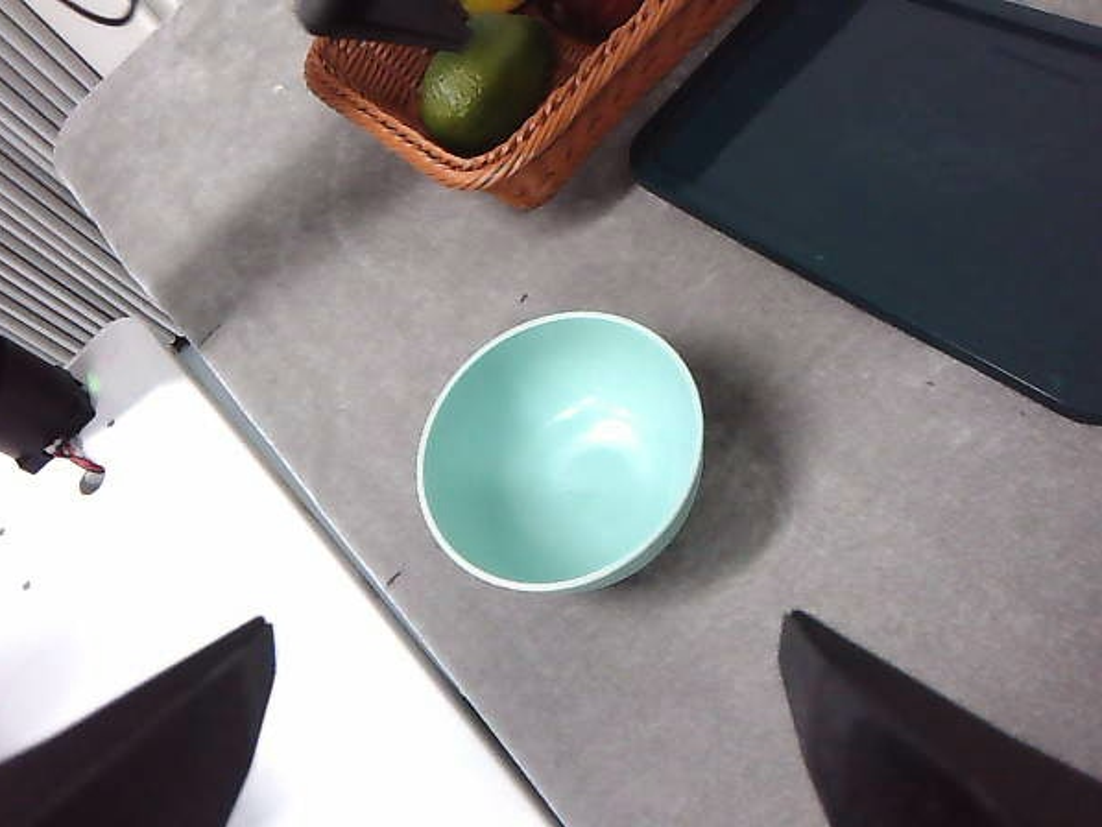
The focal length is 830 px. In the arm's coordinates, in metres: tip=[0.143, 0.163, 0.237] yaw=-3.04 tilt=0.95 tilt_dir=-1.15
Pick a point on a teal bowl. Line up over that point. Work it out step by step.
Teal bowl: pixel (565, 447)
Spot straight below the gripper: (770, 798)
Gap right in the image ≈ -0.068 m
Gap up in the image ≈ 0.148 m
Image right, in the arm's axes = (cos(yaw), sin(yaw)) = (cos(-3.04), sin(-3.04)) = (-0.995, -0.101)
Image up, in the arm's axes = (-sin(yaw), cos(yaw)) = (0.101, -0.995)
Move = gap right · image right + gap up · image up = -0.068 · (-0.995, -0.101) + 0.148 · (0.101, -0.995) = (0.083, -0.140) m
Goal = tip + move = (0.143, 0.163) + (0.083, -0.140) = (0.226, 0.023) m
Length of the move = √(0.083² + (-0.140)²) = 0.163 m
Already lined up (within 0.02 m)? 0.163 ≥ 0.02, so no
